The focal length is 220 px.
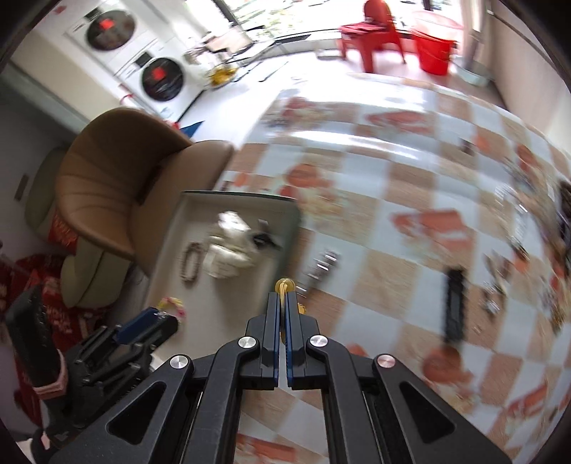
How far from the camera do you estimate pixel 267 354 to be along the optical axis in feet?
0.25

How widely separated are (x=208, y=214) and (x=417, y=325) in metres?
0.33

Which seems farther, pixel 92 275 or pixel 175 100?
pixel 175 100

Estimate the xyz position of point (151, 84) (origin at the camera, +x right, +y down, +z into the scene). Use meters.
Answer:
(-1.191, -1.476, 1.372)

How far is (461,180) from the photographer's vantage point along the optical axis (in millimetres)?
205

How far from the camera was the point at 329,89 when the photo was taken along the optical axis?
336 millimetres

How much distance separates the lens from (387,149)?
0.26 meters

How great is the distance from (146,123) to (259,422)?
2.904ft

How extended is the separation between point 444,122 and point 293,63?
1.85 meters

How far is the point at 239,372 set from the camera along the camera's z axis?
66 millimetres

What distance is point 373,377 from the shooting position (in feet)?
0.20

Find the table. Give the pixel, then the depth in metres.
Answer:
(393, 221), 0.231 metres

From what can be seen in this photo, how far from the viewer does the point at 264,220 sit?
0.29 m

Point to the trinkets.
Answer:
(500, 296)

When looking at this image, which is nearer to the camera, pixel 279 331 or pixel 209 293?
pixel 279 331

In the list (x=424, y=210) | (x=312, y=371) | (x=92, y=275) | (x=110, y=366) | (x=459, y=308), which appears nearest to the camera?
(x=312, y=371)

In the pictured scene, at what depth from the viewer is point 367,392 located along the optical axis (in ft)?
0.20

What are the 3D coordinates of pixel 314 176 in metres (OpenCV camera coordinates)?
(0.049, -0.093, 0.292)

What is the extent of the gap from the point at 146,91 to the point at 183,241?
2026 millimetres
